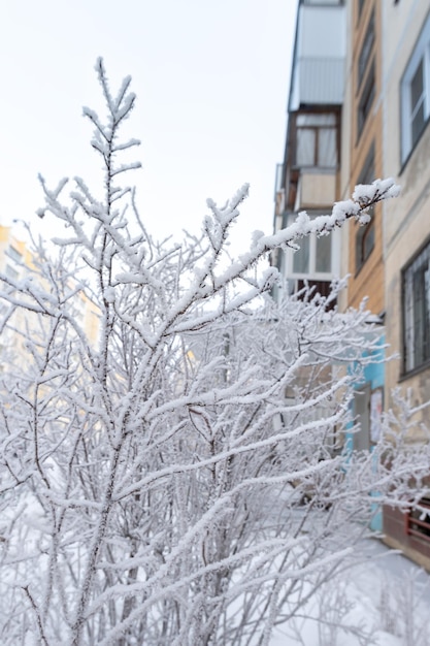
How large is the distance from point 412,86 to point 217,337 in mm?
7782

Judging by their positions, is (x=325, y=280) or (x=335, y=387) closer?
(x=335, y=387)

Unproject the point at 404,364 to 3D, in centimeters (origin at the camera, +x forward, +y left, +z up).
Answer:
(808, -288, -63)

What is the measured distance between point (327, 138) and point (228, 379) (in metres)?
12.6

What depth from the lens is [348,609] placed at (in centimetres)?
393

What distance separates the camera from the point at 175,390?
10.6 feet

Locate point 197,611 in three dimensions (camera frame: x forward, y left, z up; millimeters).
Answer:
(1790, 59, -968)

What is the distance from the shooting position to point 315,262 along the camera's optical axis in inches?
530

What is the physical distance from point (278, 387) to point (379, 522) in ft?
28.6

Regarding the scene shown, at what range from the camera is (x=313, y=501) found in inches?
126

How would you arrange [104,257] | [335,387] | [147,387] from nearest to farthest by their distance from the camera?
[104,257]
[335,387]
[147,387]

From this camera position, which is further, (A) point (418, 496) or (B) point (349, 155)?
(B) point (349, 155)

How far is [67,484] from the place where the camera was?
5.20ft

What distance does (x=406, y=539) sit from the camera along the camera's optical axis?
24.5ft

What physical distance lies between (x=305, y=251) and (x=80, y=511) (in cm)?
1153

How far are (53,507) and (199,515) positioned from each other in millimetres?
1433

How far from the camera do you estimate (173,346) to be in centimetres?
307

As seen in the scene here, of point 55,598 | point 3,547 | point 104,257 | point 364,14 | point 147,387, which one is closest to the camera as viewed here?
point 104,257

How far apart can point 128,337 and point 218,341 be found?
720 mm

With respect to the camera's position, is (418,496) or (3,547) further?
(418,496)

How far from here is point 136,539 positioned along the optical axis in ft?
9.33

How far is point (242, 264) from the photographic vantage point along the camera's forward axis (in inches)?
43.8

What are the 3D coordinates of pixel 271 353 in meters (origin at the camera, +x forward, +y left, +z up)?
(3.15, -0.33, -0.18)
